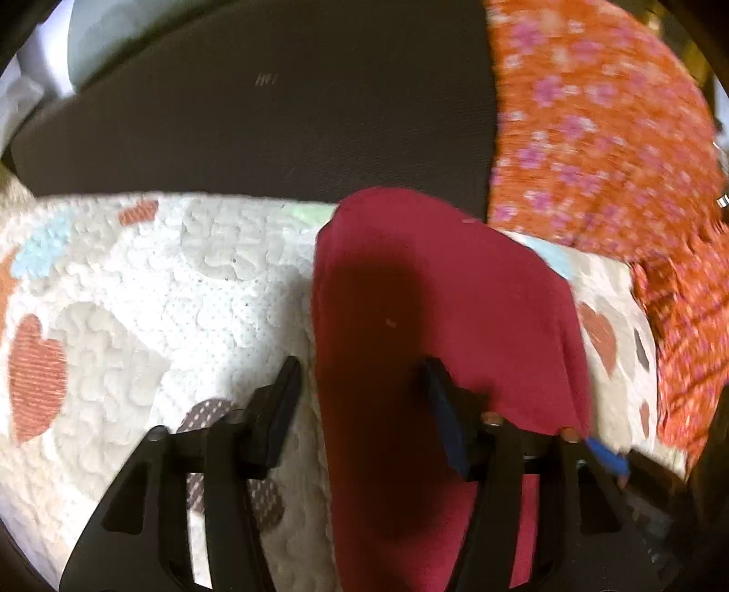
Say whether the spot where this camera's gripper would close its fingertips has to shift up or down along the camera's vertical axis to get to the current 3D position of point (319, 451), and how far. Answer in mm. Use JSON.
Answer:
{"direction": "down", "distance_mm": 49}

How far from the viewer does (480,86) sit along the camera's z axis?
0.530 ft

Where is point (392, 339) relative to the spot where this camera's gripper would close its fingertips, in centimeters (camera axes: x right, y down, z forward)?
(1.5, -1.6, 0.0)

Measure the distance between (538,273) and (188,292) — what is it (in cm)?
23.0

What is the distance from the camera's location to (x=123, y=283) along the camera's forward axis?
0.143m

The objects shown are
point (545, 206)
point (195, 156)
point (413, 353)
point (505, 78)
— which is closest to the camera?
point (413, 353)

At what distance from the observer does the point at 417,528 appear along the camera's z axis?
0.090m

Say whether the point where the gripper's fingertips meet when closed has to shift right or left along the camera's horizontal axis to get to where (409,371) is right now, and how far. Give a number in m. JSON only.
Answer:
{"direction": "right", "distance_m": 0.022}

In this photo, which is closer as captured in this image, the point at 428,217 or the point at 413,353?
the point at 413,353

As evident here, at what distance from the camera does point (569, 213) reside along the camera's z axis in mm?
283

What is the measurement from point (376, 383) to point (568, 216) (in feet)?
1.141

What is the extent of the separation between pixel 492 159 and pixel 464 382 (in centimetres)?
21.3

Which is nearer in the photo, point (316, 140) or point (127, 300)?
point (127, 300)

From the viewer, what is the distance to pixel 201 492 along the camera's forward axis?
0.108 m

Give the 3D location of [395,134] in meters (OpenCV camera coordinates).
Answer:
(0.028, -0.135, 0.200)

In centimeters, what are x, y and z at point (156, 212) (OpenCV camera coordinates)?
(-17.2, -7.3, 18.3)

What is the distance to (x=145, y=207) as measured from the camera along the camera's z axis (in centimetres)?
18.3

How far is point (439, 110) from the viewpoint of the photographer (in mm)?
183

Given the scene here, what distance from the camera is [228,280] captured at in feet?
0.559

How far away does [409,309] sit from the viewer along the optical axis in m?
0.138

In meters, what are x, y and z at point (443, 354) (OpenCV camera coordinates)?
(0.039, 0.026, 0.129)

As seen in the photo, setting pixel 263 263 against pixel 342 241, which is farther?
pixel 263 263

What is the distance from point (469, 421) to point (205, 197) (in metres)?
0.253

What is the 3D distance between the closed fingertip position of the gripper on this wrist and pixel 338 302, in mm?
37

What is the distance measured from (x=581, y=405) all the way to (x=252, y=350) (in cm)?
21.1

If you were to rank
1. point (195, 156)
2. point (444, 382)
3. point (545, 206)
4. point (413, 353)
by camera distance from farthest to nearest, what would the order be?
point (545, 206) → point (195, 156) → point (413, 353) → point (444, 382)

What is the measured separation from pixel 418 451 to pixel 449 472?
0.059 feet
